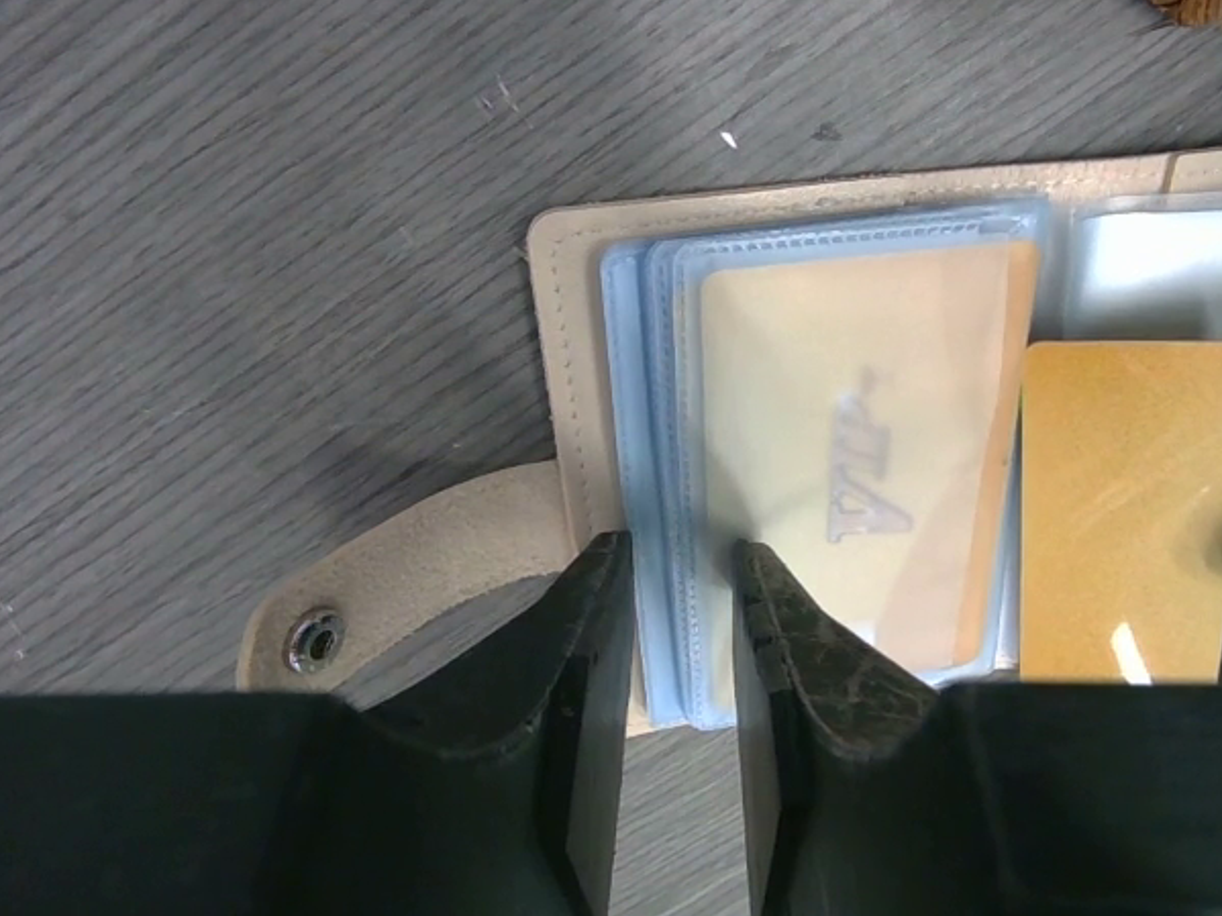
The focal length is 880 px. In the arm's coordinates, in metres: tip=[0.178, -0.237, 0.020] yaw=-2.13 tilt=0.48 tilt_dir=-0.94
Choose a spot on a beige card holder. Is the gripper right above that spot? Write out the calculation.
Beige card holder: at (498, 531)
Spot straight below the gripper: (674, 555)
Error right in the picture ~ -0.029 m
Error up in the picture ~ 0.004 m
Picture right, in the arm's axes = (cos(yaw), sin(yaw)) = (cos(-2.13), sin(-2.13)) = (-0.531, -0.848)
Picture up, in the arm's axes = (-sin(yaw), cos(yaw)) = (0.848, -0.531)
Move = error right * picture right + error up * picture up = -0.029 * (-0.531, -0.848) + 0.004 * (0.848, -0.531) = (0.019, 0.022) m
Goal = tip + move = (0.178, -0.237) + (0.019, 0.022) = (0.197, -0.215) m
Distance to move = sqrt(0.019**2 + 0.022**2) = 0.029 m
Lined up (within 0.02 m)? 0.029 >= 0.02, so no
